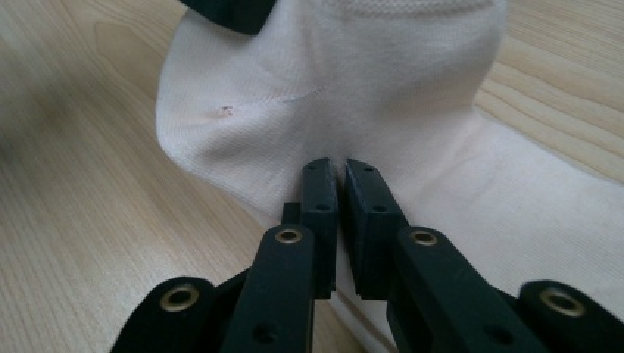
What's the depth to the spot at pixel 557,227?
(1) 0.060 metres
(2) 0.103 metres
Answer:
2
Camera-to-spot at pixel 592,62 range?
(1) 0.093 metres
(2) 0.201 metres
(3) 0.137 metres
(4) 0.063 metres
Answer:
3
How far back from the lens is the spot at pixel 543,147?
(1) 0.072 metres
(2) 0.118 metres
Answer:
2
Compute the depth of the spot at pixel 573,249 in camera coordinates.
(1) 0.099 metres
(2) 0.398 metres
(3) 0.198 metres
(4) 0.049 metres
Answer:
1
the depth at the spot at pixel 539,224?
(1) 0.256 metres
(2) 0.163 metres
(3) 0.104 metres
Answer:
3
